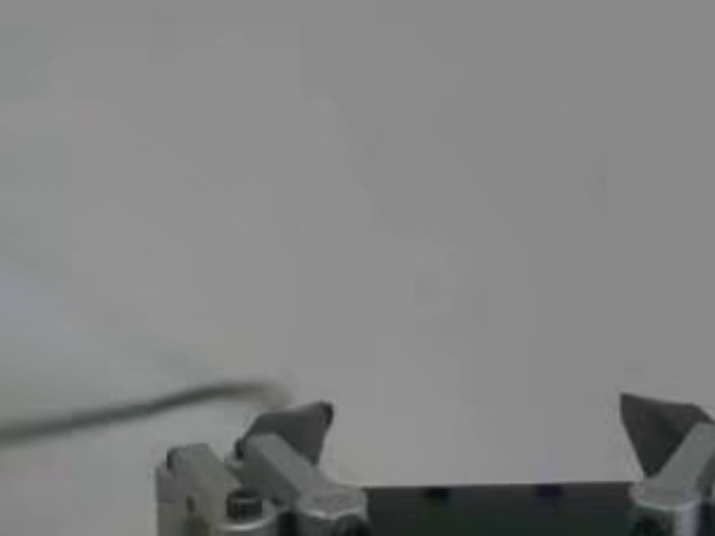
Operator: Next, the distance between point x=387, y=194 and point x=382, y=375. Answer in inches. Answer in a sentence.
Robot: The estimated distance from point x=382, y=375 to point x=387, y=194 is 4 inches.
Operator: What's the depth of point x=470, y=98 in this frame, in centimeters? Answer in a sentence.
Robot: Point x=470, y=98 is at a depth of 40 centimeters.
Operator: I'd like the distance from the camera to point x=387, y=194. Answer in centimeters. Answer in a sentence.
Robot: From the viewpoint of this photo, point x=387, y=194 is 43 centimeters away.
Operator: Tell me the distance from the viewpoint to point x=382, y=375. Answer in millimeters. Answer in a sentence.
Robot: The depth of point x=382, y=375 is 458 millimeters.
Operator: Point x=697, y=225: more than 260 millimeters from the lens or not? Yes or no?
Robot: yes
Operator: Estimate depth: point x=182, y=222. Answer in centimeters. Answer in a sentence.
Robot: The estimated depth of point x=182, y=222 from the camera is 51 centimeters.
